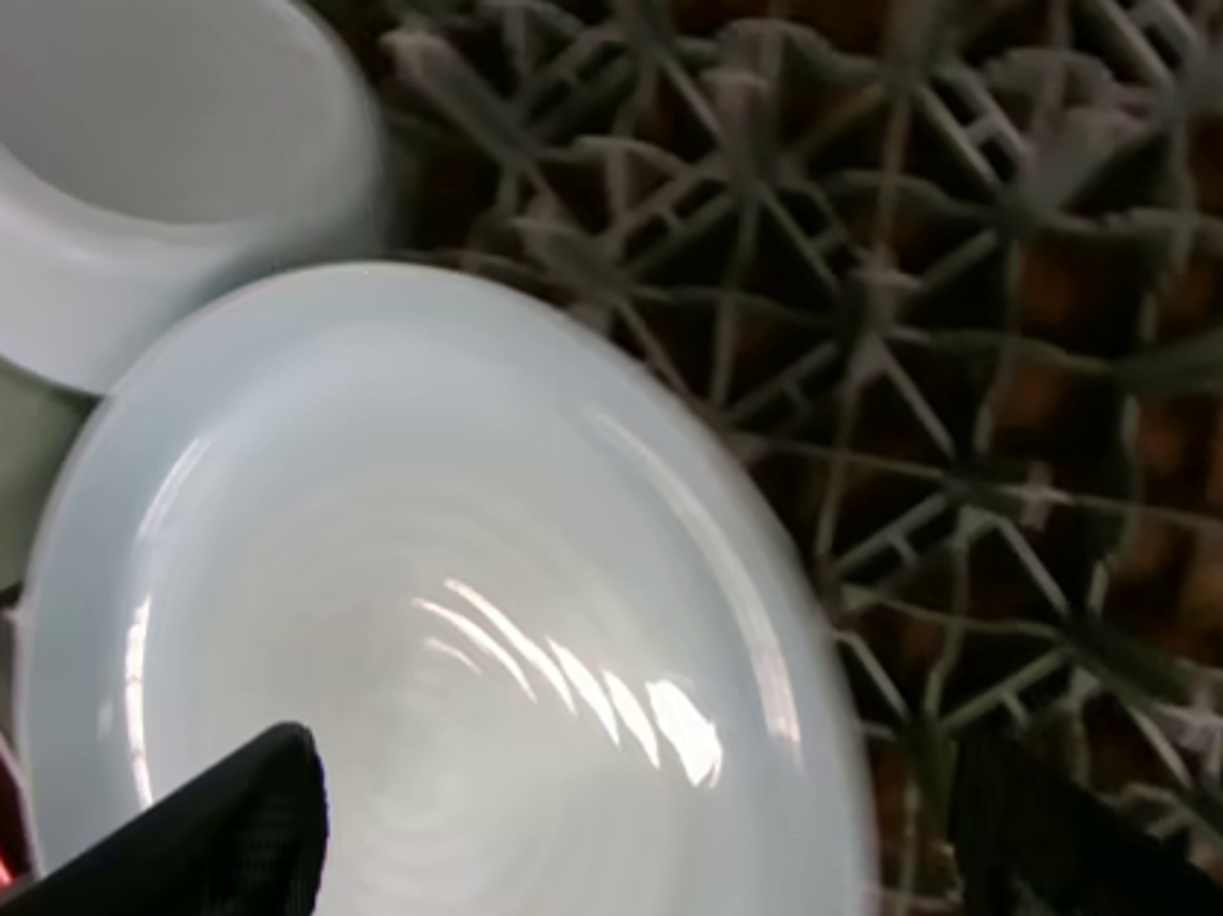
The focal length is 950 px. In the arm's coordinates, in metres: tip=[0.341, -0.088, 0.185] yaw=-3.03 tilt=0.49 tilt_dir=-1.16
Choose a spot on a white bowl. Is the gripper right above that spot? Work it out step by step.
White bowl: pixel (141, 150)
Going straight down, the gripper lands at: (736, 568)
Offset right in the image ≈ -0.128 m
Offset up in the image ≈ 0.100 m
Image right, in the arm's axes = (cos(yaw), sin(yaw)) = (cos(-3.03), sin(-3.03)) = (-0.994, -0.111)
Image up, in the arm's axes = (-sin(yaw), cos(yaw)) = (0.111, -0.994)
Move = offset right * image right + offset up * image up = -0.128 * (-0.994, -0.111) + 0.100 * (0.111, -0.994) = (0.138, -0.085) m
Goal = tip + move = (0.341, -0.088) + (0.138, -0.085) = (0.479, -0.173) m
Distance to move = sqrt(0.138^2 + (-0.085)^2) = 0.162 m
Lined up (within 0.02 m)? 0.162 >= 0.02, so no
